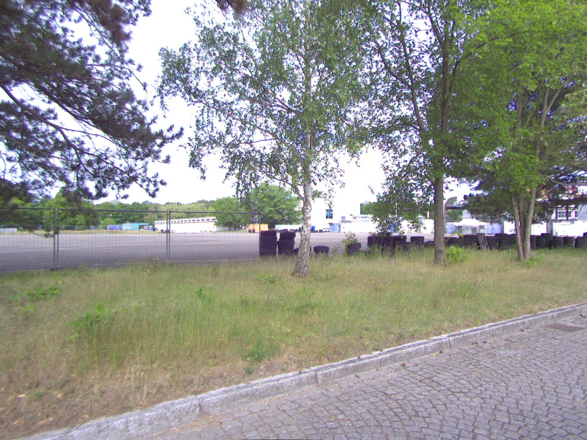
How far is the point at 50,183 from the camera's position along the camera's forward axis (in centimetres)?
853

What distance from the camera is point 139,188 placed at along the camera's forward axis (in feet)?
33.6

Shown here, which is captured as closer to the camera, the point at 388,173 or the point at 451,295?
the point at 451,295

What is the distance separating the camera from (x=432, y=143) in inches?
463

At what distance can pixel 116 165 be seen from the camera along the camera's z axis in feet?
31.8

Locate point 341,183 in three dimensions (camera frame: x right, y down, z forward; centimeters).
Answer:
(151, -112, 1159)

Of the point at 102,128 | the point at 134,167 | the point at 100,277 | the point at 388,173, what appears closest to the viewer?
the point at 100,277

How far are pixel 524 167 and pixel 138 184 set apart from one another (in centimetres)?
1164

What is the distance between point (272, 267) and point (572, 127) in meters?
10.1

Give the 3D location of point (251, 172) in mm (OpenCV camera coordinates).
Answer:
(-1037, -1102, 8793)

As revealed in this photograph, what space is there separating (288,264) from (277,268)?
0.81 meters

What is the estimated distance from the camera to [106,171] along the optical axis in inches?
378

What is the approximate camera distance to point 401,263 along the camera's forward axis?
1068cm

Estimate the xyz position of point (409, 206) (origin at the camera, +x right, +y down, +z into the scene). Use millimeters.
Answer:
(4085, -441, 12933)

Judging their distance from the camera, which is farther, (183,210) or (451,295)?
(183,210)

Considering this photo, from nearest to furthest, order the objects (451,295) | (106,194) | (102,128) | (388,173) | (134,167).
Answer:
(451,295), (102,128), (134,167), (106,194), (388,173)

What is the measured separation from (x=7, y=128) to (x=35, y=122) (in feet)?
2.39

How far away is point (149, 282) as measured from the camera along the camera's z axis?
711cm

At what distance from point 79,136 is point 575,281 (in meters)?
12.6

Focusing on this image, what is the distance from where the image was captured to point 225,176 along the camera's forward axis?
10035 mm

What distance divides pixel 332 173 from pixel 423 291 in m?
5.82

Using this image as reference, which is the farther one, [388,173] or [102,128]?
[388,173]

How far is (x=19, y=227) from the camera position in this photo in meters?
9.25
